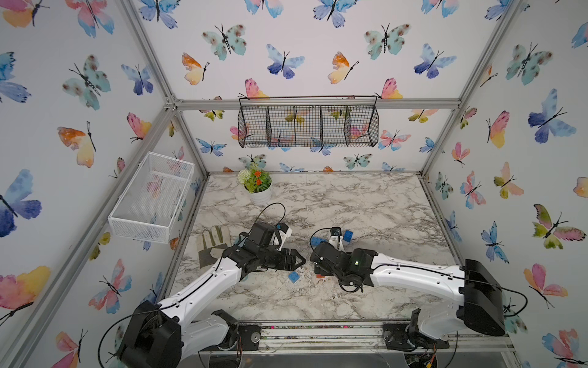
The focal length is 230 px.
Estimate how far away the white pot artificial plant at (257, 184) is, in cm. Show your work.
Opposite edges: (246, 191), (268, 176)
Real span ≈ 11.5 cm
Span in pixels = √((268 − 246)² + (191 − 176)²) = 27 px
Depth = focal length × real span / span in pixels = 230 × 11.5 / 27 = 98.0 cm
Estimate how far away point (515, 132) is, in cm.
76.9
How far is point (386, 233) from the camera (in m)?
1.005
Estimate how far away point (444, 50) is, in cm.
82.6
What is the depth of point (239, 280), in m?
0.575
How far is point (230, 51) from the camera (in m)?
0.823
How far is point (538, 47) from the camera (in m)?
0.662
